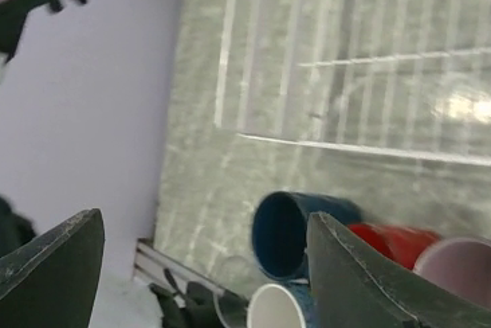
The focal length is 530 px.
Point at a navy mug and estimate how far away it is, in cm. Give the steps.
Pixel: (281, 217)
Opposite edges: (259, 264), (326, 196)
Apparent size = √((326 - 259)² + (264 - 196)²) = 95 px
Real size ≈ 9.9 cm
Depth = focal length × real size / apparent size = 530 × 9.9 / 95 = 55.2 cm
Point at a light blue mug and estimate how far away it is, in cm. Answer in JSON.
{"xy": [281, 315], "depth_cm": 50.1}
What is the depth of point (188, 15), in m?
0.887
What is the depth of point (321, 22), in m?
0.622
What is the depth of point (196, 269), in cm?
80.5
